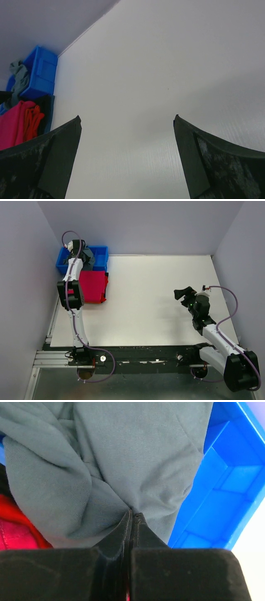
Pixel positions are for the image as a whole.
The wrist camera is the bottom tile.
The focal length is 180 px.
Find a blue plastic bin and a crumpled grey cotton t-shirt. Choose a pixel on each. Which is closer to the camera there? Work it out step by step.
Blue plastic bin: at (234, 486), depth: about 25.6 cm
Crumpled grey cotton t-shirt: at (120, 450), depth: about 14.4 cm
Compare the depths: 14.4 < 25.6
Closer to the camera: crumpled grey cotton t-shirt
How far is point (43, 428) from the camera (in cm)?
12.3
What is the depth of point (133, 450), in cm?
14.7
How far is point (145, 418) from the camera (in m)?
0.150
